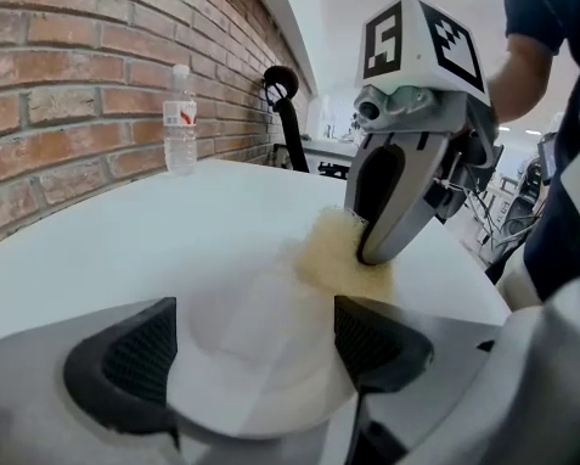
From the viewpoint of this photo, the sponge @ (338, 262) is 135 mm away.
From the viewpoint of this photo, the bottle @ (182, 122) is 278 mm away.
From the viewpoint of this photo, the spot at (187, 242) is 170 mm away.
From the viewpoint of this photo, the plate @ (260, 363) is 95 mm away.
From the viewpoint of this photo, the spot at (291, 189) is 362 mm away.
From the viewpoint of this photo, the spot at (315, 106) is 2626 mm away.
